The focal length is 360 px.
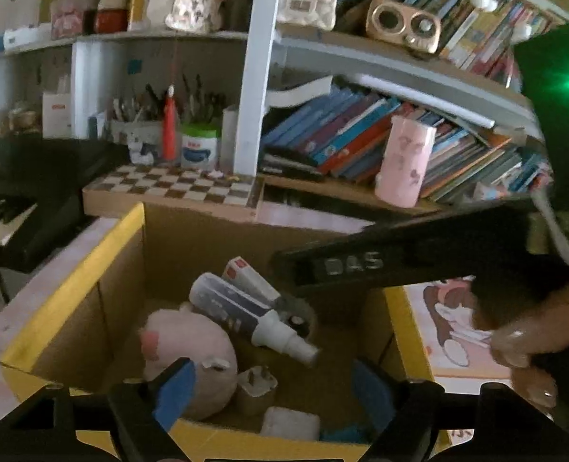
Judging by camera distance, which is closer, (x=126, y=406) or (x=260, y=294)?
(x=126, y=406)

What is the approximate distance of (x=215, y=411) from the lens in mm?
233

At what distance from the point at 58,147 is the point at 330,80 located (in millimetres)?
566

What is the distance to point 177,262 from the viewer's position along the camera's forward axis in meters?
0.337

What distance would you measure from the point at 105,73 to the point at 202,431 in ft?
2.833

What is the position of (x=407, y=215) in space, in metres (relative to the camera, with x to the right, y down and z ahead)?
(0.241, -0.034, 0.675)

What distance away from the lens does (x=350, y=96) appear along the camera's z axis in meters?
0.645

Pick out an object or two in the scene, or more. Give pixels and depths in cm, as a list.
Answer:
- plug (258, 385): 25.5 cm
- white spray bottle (246, 306): 26.9 cm
- pink plush toy (198, 344): 22.2 cm
- grey tape roll (298, 313): 31.9 cm

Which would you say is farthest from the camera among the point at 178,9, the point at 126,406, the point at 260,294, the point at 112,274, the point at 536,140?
the point at 536,140

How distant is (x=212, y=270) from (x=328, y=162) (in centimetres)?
42.8

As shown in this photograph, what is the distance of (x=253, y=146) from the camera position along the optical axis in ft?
2.019

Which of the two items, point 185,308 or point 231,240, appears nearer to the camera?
point 185,308

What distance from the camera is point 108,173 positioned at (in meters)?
0.573

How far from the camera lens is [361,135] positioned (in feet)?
2.196

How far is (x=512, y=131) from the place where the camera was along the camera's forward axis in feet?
2.242

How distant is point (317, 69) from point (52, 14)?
63.3 centimetres

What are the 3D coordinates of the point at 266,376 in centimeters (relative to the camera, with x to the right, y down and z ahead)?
(-1.4, 11.3, 26.3)

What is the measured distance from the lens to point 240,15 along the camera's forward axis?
0.584 meters
